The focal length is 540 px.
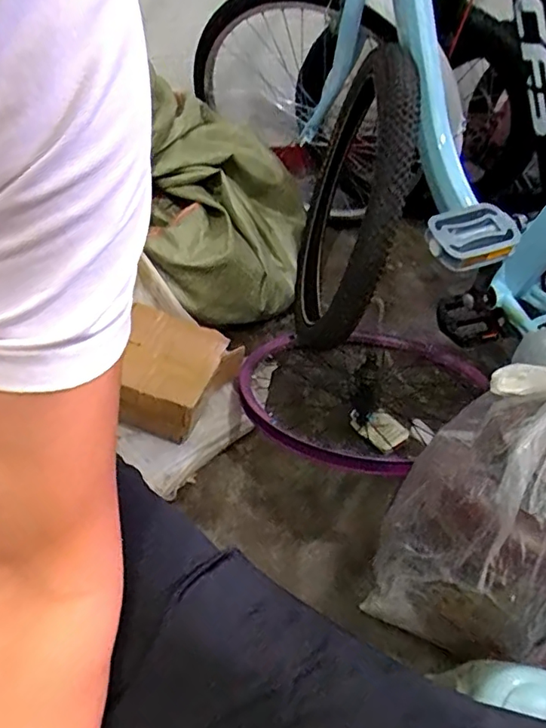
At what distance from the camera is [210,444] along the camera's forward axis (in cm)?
82.9

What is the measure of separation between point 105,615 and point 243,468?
21.17 inches

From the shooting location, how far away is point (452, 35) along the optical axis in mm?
996

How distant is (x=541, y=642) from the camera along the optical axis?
0.53 m

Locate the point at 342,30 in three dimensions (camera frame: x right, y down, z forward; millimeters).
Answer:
(121, -581, 947)

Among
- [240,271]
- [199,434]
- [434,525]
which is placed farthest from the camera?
[240,271]

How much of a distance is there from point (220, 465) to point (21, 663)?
56.4 cm

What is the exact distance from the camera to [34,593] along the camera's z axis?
0.919 ft

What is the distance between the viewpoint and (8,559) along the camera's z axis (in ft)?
0.90

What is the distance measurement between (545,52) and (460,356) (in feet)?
1.54

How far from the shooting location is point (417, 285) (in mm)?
1203

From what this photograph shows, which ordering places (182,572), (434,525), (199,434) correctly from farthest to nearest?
(199,434)
(434,525)
(182,572)

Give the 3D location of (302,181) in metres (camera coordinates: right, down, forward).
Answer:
(0.079, -0.485, 1.445)

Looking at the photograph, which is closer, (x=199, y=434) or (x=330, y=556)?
(x=330, y=556)

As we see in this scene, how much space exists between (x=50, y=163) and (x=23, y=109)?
0.02 metres

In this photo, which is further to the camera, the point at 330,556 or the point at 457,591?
the point at 330,556

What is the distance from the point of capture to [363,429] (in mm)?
884

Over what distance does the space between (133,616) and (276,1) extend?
3.379 feet

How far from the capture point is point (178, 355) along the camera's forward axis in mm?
770

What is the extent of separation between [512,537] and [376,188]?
445mm

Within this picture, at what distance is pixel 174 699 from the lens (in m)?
0.32

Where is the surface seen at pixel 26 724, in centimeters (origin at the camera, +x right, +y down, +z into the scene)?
(-12.5, 18.3, 27.6)
